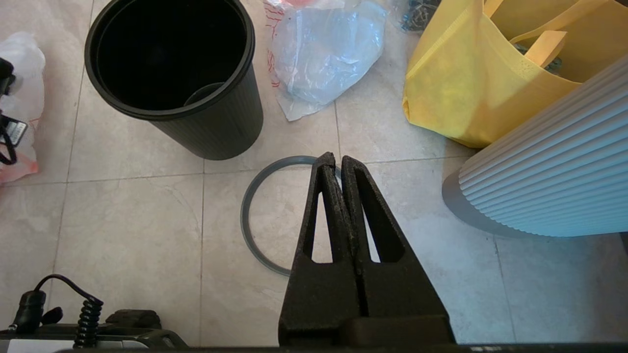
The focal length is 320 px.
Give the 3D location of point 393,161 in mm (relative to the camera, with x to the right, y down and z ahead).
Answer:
(174, -35, 689)

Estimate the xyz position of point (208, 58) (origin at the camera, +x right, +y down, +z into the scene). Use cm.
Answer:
(-21.8, -24.5, 64.2)

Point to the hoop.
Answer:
(255, 216)

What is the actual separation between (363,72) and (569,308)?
0.62 meters

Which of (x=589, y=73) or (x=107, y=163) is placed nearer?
(x=589, y=73)

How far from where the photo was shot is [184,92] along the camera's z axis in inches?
27.05

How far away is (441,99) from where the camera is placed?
0.60 meters

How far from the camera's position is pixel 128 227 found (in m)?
0.65

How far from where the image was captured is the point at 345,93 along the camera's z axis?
72.4 centimetres

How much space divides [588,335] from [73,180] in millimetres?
1099

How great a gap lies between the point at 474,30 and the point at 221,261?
0.60 meters

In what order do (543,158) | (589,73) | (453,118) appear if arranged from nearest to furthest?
(543,158)
(589,73)
(453,118)

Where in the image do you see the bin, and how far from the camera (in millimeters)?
(171, 64), 619 millimeters

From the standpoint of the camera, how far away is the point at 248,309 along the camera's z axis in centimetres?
61.2

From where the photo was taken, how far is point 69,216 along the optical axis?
65.9cm

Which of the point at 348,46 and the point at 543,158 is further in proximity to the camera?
the point at 348,46

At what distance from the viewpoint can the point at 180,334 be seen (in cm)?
60.2

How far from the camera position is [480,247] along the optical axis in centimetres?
64.6

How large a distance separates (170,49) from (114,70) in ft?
0.42
